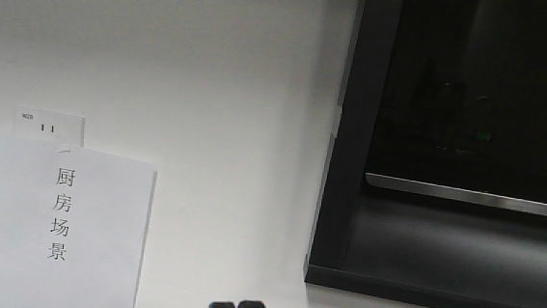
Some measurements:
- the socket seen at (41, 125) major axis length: 84 millimeters
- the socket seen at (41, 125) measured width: 34 millimeters
